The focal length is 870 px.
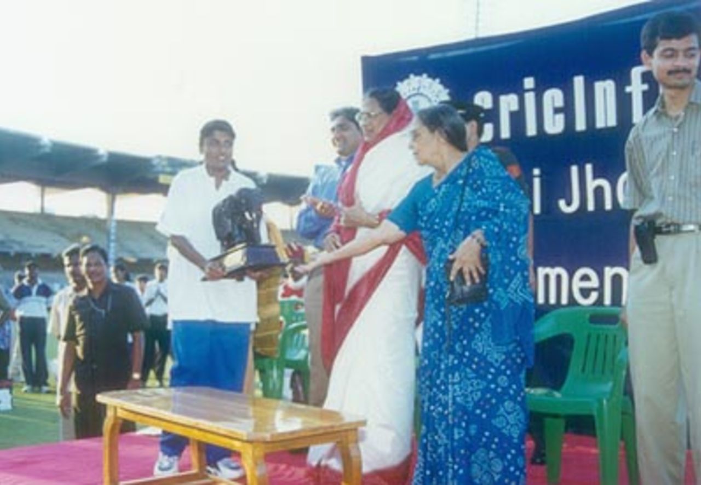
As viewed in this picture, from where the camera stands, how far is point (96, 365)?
4.61 m

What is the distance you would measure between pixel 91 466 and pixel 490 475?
7.75 feet

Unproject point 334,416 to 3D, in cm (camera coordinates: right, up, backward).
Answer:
(-5, -57, -285)

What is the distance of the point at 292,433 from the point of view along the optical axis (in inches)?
103

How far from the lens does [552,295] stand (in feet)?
14.6

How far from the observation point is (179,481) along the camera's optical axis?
11.8 ft

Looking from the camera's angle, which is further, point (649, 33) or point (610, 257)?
point (610, 257)

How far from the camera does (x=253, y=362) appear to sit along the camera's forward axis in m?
4.82

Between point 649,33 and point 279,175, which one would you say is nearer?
point 649,33

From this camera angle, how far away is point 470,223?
289 centimetres

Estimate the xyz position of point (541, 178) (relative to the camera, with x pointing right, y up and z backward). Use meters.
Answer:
(0.98, 0.33, -4.49)

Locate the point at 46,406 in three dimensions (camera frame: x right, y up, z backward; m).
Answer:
(-3.01, -1.63, -8.65)

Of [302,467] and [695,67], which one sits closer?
[695,67]

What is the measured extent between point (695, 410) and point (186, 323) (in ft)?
7.08

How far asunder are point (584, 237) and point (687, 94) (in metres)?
1.52

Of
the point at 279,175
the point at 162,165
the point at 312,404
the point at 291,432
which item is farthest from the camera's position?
the point at 279,175

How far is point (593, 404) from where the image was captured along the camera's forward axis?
346 centimetres

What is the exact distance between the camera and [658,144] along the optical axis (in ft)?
9.73

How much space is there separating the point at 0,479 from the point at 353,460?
2177 mm

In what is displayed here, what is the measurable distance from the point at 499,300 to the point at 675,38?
3.36 feet

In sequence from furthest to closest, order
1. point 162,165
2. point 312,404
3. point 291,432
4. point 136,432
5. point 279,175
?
1. point 279,175
2. point 162,165
3. point 136,432
4. point 312,404
5. point 291,432

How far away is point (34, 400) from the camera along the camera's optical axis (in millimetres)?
9133

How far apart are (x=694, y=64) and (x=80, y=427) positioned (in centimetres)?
363
